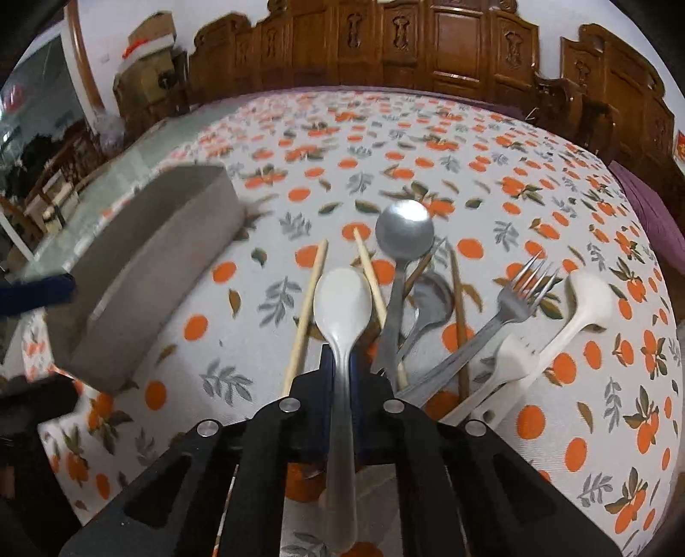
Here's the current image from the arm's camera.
Q1. Report the depth value at the white spoon located at (343, 309).
A1. 12.8 cm

Q2. So how much further back is the point at (328, 317) than the point at (260, 439), then?
A2. 6.6 cm

Q3. Which one is farther, camera-wise: the point at (304, 265) or the point at (495, 167)?
A3. the point at (495, 167)

Q4. From the viewpoint of this shot, is the point at (222, 449) under 3 cm away? Return a boolean.
A4. false

Q5. In this picture, how far from the camera is the point at (311, 279)?
A5. 17.4 cm

Q6. What distance is the point at (445, 137) from the camera at?
A6. 29.3 cm

